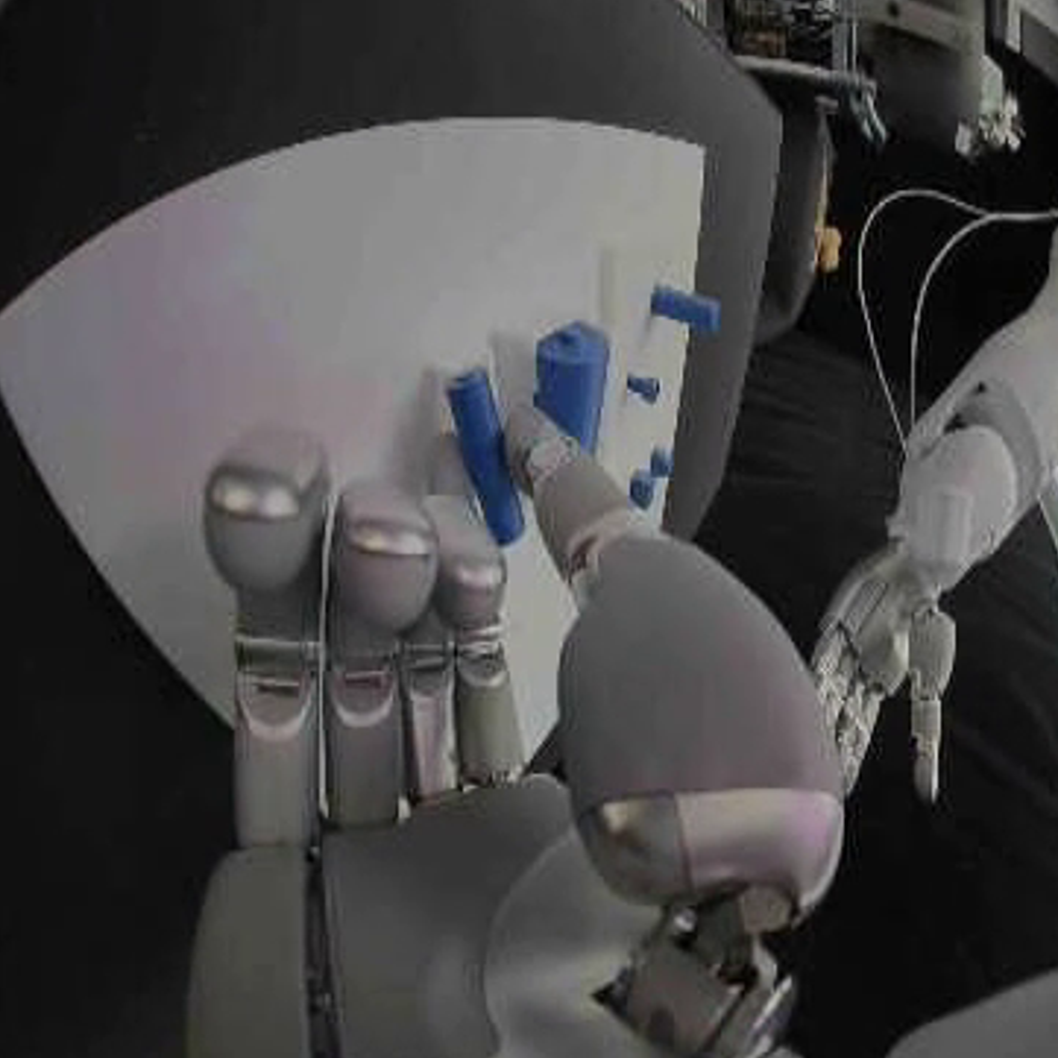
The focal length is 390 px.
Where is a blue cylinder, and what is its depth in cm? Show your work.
Position in the image: (575, 356)
Opposite edges: (538, 384), (603, 387)
Size in the image = √((603 - 538)² + (387 - 384)²) = 65 px
Actual size ≈ 2.6 cm
Depth = focal length × actual size / size in the image = 390 × 2.6 / 65 = 15.6 cm
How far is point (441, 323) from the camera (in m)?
0.129
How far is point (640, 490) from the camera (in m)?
0.295
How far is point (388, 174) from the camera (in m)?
0.093
